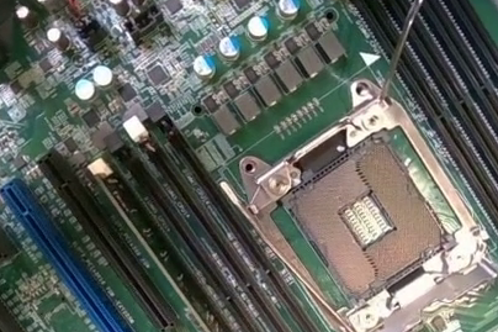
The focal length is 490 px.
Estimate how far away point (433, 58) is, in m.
0.196
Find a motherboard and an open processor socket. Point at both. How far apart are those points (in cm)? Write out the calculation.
Motherboard: pixel (171, 87), depth ≈ 20.3 cm
Open processor socket: pixel (374, 212), depth ≈ 20.7 cm
Difference across the image ≈ 10.1 cm
Depth difference = 20.7 − 20.3 = 0.4 cm
Distance = √(difference across the image² + depth difference²) = √(10.1² + 0.4²) = 10.1 cm
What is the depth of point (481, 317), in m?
0.212
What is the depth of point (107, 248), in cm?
20.3
